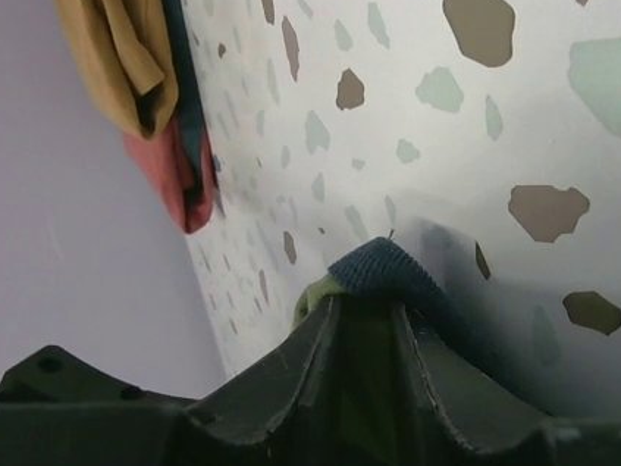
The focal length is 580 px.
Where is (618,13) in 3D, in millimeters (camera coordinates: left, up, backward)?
(-44, 31, -78)

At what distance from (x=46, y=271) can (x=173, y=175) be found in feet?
0.99

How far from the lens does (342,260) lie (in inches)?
5.53

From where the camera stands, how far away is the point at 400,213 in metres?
0.16

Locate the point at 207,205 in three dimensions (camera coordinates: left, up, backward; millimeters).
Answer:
(64, 18, -375)

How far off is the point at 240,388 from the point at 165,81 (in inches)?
10.62

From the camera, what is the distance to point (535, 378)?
4.85 inches

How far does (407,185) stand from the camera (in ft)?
0.49

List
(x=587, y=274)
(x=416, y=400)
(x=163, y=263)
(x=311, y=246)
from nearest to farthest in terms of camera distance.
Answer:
(x=416, y=400)
(x=587, y=274)
(x=311, y=246)
(x=163, y=263)

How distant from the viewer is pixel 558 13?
0.288ft

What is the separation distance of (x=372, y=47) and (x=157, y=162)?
24.2 centimetres

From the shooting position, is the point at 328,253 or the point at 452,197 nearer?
the point at 452,197

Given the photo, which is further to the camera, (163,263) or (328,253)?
(163,263)

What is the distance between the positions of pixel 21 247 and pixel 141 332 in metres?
0.15

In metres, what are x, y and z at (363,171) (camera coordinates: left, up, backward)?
(-0.016, 0.018, -0.171)

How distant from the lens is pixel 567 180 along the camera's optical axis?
97 millimetres

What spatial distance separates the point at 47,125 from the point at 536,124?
55.4cm

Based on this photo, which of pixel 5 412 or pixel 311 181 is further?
pixel 311 181

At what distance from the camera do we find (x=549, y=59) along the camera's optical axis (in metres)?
0.09

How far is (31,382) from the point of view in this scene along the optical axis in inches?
7.97

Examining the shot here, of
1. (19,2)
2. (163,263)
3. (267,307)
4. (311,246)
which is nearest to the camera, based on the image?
(311,246)

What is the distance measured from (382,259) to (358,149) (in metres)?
0.05

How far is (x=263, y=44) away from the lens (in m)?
0.22
